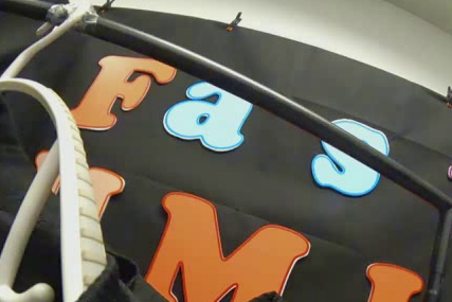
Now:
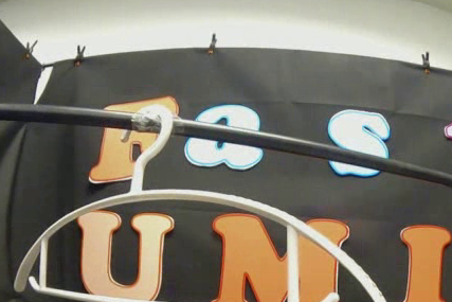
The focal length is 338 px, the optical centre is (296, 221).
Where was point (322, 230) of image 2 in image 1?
[279, 239]
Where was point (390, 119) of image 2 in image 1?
[392, 141]
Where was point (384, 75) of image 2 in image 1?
[402, 96]
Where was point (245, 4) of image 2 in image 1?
[289, 0]
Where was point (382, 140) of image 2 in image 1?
hidden
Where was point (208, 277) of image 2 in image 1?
[140, 255]
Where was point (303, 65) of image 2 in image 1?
[321, 64]
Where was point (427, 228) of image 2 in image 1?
[398, 269]
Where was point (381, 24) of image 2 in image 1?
[419, 55]
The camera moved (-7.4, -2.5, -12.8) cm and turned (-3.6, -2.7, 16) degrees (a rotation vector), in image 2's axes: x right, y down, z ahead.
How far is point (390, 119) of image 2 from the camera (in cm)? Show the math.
Match in image 1: (392, 141)
Lens distortion: too large to triangulate
Estimated depth ≈ 106.1 cm
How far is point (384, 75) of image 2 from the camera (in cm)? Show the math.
Match in image 1: (402, 96)
Lens distortion: too large to triangulate
Estimated depth ≈ 111.6 cm
